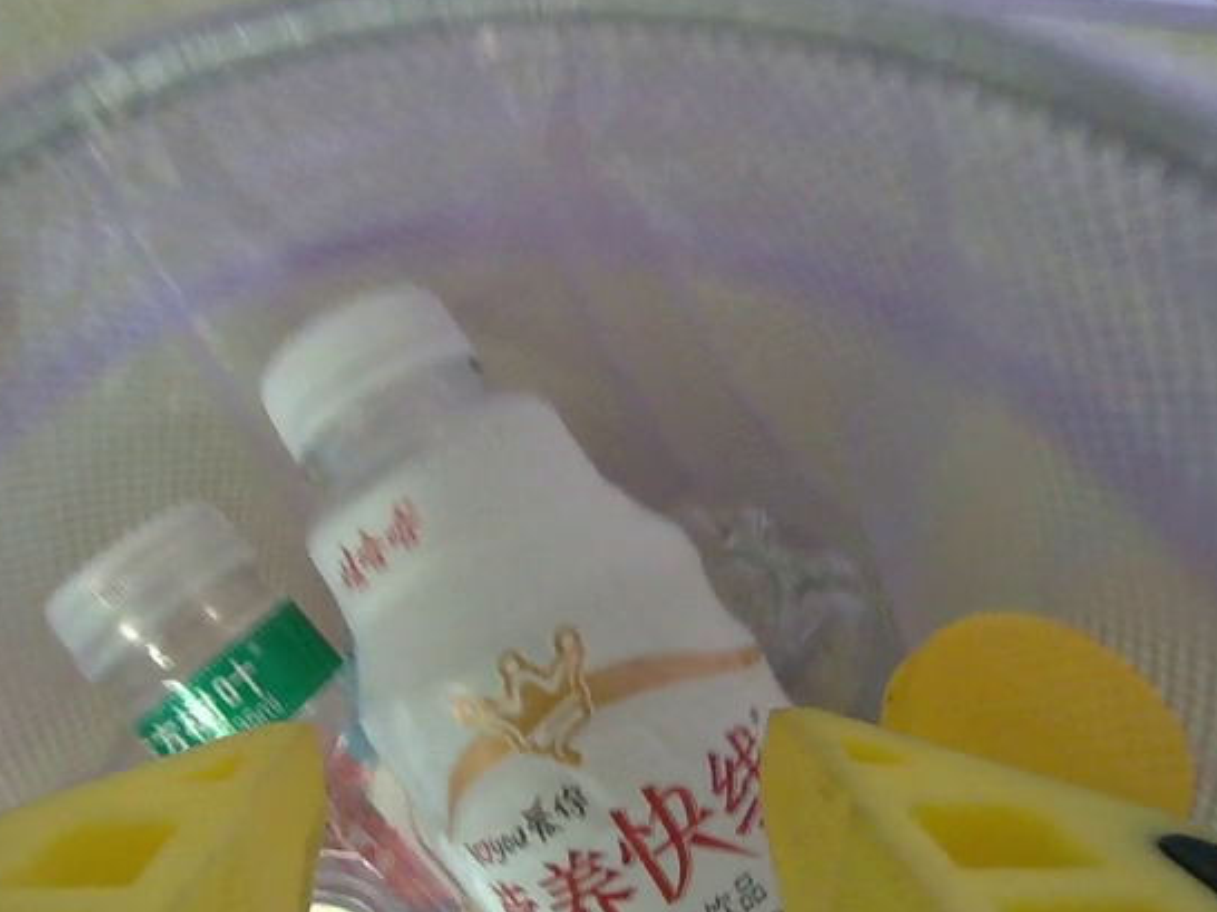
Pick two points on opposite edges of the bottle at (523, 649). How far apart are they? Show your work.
Actual span ≈ 6.3 cm
Endpoints: (370, 740), (693, 550)
Apparent span = √((693 − 370)² + (740 − 550)²) = 375 px
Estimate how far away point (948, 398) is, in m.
0.145
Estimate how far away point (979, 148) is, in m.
0.108
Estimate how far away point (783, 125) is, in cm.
12.2
